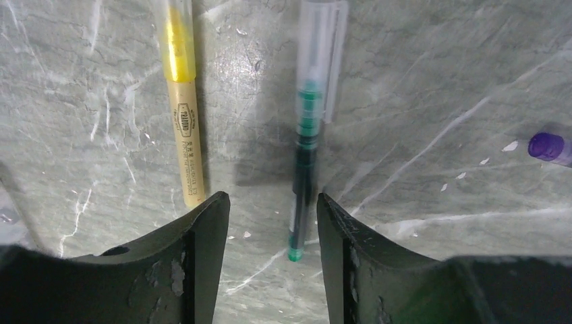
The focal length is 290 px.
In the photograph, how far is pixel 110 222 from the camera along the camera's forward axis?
21.7cm

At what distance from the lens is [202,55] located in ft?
0.38

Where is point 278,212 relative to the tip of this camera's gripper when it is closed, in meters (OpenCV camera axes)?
(0.002, 0.010, 0.017)

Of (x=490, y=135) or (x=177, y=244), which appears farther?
(x=490, y=135)

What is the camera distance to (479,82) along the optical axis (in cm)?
9.9

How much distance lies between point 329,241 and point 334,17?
79 mm

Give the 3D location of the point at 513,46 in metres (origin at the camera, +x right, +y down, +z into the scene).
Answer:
(0.072, -0.037, 0.091)

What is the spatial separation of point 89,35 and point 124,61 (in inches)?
0.65

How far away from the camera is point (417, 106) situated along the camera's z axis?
0.359 feet

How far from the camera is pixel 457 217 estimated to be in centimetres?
13.9

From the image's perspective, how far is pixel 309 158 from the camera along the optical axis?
134 mm

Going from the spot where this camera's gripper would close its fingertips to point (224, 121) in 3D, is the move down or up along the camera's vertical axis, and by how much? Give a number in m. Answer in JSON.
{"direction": "up", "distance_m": 0.037}

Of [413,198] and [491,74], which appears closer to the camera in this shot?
[491,74]

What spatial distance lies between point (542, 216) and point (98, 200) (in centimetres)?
25.5

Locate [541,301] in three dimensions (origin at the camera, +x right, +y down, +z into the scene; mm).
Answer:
(28, 15, 31)

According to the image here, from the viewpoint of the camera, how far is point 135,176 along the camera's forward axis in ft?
0.57

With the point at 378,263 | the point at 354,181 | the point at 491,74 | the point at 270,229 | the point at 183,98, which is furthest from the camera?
the point at 270,229

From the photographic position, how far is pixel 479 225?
139 mm

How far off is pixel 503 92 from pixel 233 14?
0.10 metres

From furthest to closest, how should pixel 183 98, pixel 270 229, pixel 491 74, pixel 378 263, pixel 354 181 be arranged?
pixel 270 229 > pixel 354 181 > pixel 183 98 > pixel 491 74 > pixel 378 263

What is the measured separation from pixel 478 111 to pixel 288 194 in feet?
0.30

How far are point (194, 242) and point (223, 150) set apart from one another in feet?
0.21

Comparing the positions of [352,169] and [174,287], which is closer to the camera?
[174,287]

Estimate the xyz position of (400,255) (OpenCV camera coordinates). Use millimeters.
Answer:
(29, 23, 72)

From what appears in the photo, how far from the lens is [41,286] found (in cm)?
3.8

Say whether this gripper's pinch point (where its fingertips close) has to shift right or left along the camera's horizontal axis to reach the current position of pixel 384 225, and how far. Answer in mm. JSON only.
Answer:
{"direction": "right", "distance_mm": 58}

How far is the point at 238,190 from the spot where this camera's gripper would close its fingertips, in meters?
0.02
